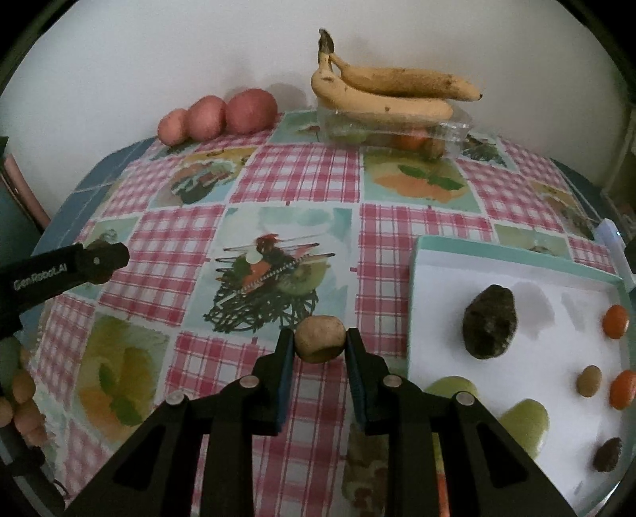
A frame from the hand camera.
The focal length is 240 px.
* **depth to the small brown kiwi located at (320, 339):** 10.7 cm
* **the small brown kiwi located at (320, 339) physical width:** 2.4 cm
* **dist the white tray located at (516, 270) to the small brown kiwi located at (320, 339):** 16.8 cm
